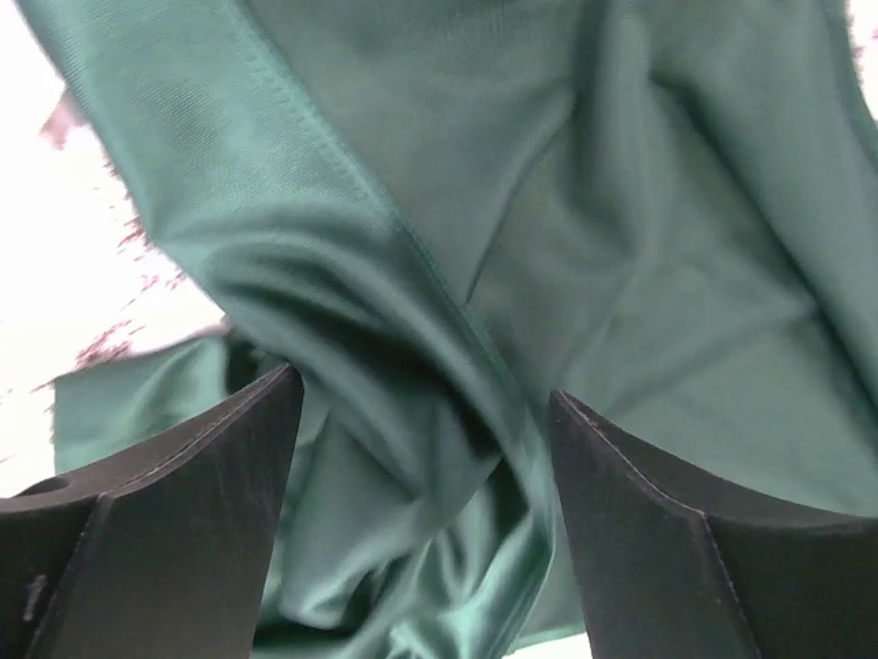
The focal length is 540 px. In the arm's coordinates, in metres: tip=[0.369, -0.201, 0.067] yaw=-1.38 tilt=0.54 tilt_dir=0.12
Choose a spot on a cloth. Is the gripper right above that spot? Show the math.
Cloth: pixel (464, 209)
Going straight down, the gripper lands at: (419, 354)
Error right in the image ≈ 0.015 m
Error up in the image ≈ 0.048 m
Image right, in the arm's axes = (cos(yaw), sin(yaw)) = (cos(-1.38), sin(-1.38)) = (0.190, -0.982)
Image up, in the arm's axes = (-sin(yaw), cos(yaw)) = (0.982, 0.190)
Move = error right × image right + error up × image up = 0.015 × (0.190, -0.982) + 0.048 × (0.982, 0.190) = (0.050, -0.006) m
Target = tip + move = (0.369, -0.201) + (0.050, -0.006) = (0.419, -0.207) m
Distance to move = √(0.050² + (-0.006)²) = 0.050 m
Lined up (within 0.02 m)? 0.050 ≥ 0.02, so no
